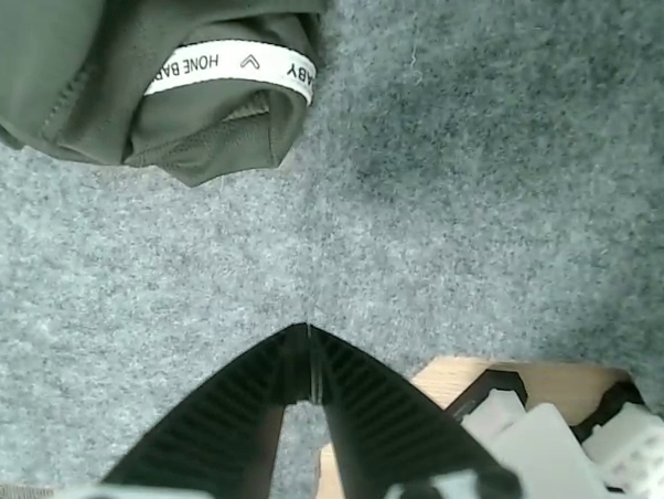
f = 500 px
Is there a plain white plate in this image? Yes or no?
No.

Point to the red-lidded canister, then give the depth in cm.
No red-lidded canister in this image.

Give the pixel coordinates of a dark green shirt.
[153, 64]

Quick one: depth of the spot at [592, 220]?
17.2 cm.

